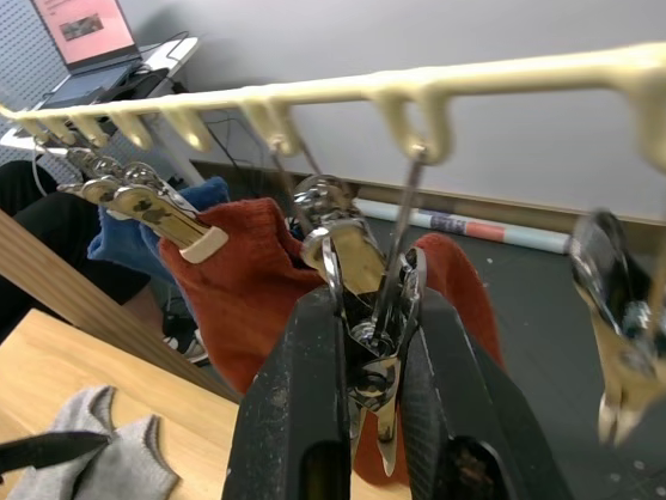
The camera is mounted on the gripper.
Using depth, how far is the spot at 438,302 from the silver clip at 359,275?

roughly 19mm

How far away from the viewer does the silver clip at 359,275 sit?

I'd say 95mm.

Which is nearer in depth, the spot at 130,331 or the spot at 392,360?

The nearer one is the spot at 392,360.

